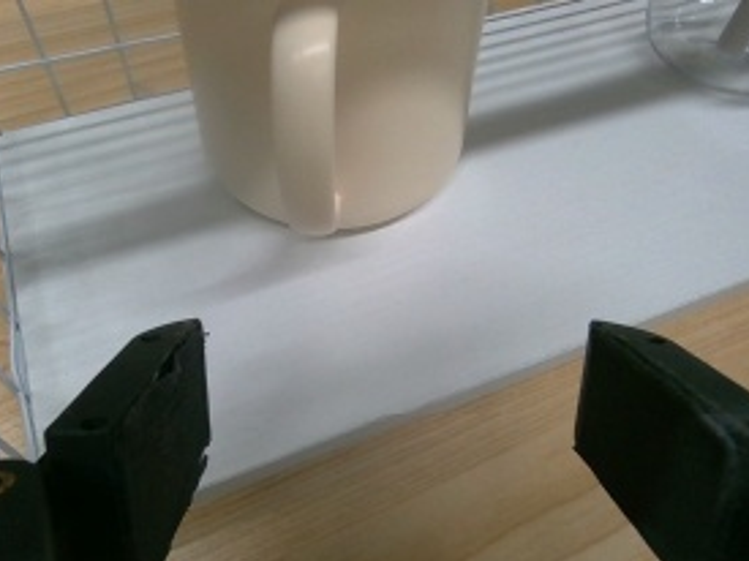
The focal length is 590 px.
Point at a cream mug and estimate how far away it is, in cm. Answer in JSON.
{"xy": [385, 88], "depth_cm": 14.3}
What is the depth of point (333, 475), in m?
0.159
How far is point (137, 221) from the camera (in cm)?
18.8
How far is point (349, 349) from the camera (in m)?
0.164
